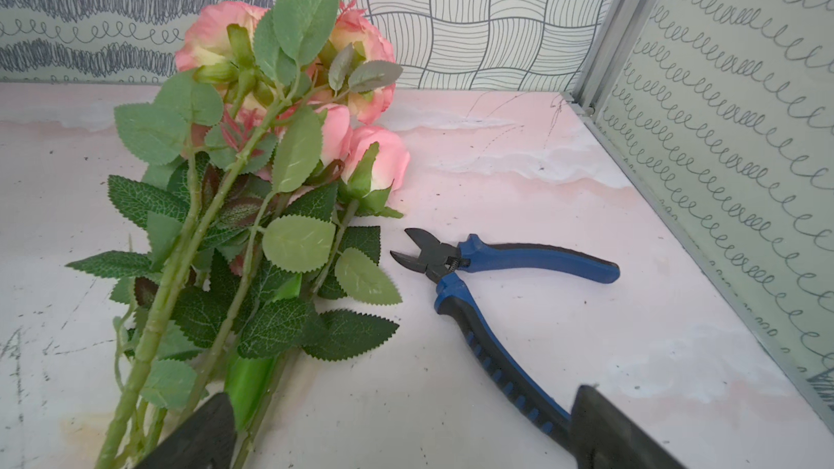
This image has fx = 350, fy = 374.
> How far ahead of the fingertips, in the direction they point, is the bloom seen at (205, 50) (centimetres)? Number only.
17
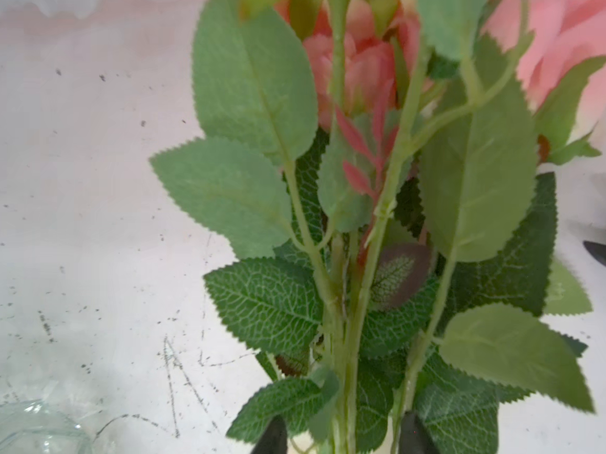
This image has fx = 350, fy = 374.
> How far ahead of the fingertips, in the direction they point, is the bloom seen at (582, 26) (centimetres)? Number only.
8
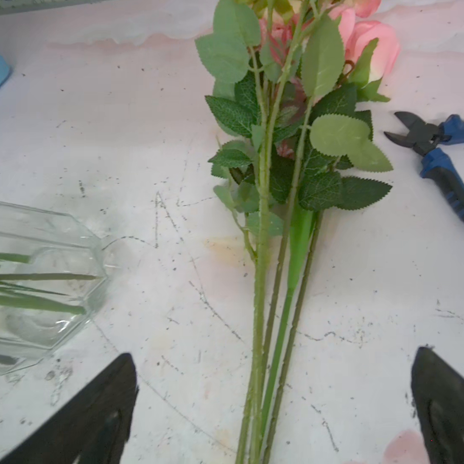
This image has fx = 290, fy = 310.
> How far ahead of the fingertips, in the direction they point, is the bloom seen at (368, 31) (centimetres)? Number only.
22
